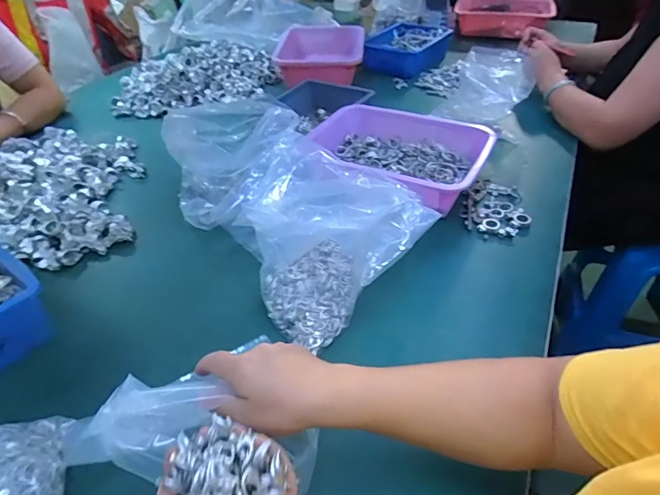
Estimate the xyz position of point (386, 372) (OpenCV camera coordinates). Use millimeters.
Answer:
(49, 105, 366)

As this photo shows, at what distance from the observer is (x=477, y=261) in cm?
62.3

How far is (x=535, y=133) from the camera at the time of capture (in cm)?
84.6

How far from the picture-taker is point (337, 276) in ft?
1.86

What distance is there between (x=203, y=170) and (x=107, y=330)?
11.46 inches

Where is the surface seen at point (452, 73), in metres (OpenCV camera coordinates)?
(0.301, -0.425, 1.056)

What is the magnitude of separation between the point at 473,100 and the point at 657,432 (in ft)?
2.46

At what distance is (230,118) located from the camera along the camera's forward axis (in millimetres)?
811

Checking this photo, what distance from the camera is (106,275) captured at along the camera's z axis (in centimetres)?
64.1

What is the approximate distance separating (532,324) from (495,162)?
38.7cm

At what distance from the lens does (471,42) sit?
123.9 cm

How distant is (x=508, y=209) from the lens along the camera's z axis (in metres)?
0.68

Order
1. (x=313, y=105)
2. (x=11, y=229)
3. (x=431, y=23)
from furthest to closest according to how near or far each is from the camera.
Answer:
(x=431, y=23) → (x=313, y=105) → (x=11, y=229)

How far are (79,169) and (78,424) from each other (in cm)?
53.4

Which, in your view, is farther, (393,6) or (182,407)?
(393,6)

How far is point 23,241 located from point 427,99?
86.6 centimetres

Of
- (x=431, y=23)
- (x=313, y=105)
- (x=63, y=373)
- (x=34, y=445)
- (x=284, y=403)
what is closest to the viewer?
(x=284, y=403)

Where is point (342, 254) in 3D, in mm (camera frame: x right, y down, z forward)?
(18, 9, 589)

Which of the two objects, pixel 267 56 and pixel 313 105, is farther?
pixel 267 56

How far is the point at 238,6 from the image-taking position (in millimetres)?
1367

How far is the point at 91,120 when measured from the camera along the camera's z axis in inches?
41.30

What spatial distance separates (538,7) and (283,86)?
745 mm

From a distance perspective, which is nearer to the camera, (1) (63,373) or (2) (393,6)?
(1) (63,373)
